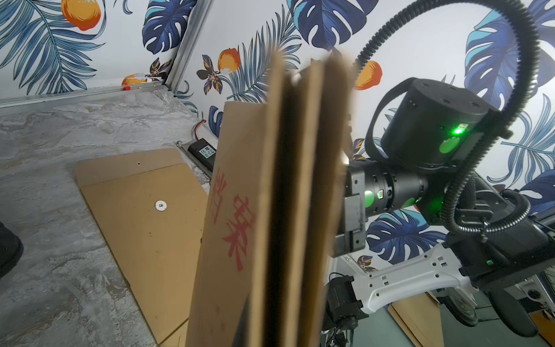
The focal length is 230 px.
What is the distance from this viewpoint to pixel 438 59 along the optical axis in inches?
21.29

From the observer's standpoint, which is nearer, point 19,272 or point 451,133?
point 451,133

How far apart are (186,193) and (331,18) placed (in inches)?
21.92

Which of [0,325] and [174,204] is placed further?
[174,204]

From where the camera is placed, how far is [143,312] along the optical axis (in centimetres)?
35.9

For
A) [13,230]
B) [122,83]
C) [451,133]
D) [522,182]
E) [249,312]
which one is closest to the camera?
[249,312]

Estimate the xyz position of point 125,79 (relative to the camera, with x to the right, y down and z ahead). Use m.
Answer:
(-0.456, -0.264, 0.654)

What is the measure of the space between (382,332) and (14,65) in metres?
1.078

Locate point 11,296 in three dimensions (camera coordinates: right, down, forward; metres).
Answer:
(-0.349, 0.152, 0.281)

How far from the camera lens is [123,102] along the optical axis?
0.595m

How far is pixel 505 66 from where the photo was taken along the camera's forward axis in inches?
19.95

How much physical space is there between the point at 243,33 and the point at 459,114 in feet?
2.152

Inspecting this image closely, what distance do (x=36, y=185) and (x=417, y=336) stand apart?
41.97 inches

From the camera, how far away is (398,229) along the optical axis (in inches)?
28.82

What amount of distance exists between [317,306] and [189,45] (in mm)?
853

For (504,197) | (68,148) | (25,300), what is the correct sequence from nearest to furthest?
(504,197) < (25,300) < (68,148)

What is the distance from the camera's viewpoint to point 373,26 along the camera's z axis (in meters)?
0.561

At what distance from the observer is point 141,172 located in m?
0.504

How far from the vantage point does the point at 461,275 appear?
40.6 centimetres

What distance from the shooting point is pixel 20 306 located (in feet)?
0.921

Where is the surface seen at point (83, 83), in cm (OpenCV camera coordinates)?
(-49.4, -21.4, 54.8)

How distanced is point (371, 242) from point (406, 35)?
57.6cm

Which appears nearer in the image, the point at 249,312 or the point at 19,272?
the point at 249,312
